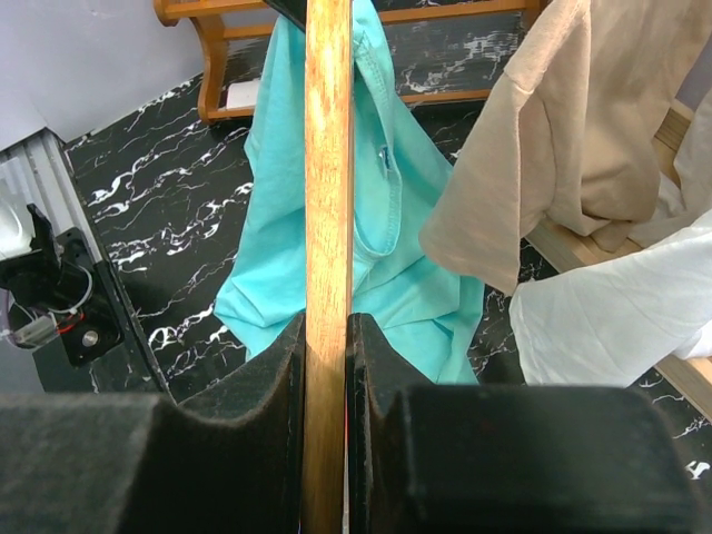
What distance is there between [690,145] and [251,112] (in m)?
0.546

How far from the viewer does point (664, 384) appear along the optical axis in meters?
0.444

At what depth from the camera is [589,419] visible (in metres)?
0.033

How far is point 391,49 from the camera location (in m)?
0.672

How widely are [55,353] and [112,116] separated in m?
0.406

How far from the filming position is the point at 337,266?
11.1 cm

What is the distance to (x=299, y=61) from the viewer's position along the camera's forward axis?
1.038 ft

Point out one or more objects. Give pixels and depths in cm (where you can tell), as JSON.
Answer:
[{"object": "t-shirt", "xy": [384, 223], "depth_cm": 40.6}, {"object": "hanger", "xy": [330, 167]}]

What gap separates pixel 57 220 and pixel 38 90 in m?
0.202

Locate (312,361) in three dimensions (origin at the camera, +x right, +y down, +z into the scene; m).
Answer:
(-0.011, 0.023, 0.111)

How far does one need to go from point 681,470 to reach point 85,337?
2.071 ft

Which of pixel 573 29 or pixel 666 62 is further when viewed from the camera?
pixel 666 62

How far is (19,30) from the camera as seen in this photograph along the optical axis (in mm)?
580

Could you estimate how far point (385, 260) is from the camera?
0.478 m

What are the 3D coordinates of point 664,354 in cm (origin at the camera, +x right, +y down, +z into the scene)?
(14.8, 4.0, 20.8)

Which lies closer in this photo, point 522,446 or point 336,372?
point 522,446

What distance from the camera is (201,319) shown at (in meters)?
0.538

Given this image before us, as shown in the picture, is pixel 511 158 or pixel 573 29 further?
pixel 511 158
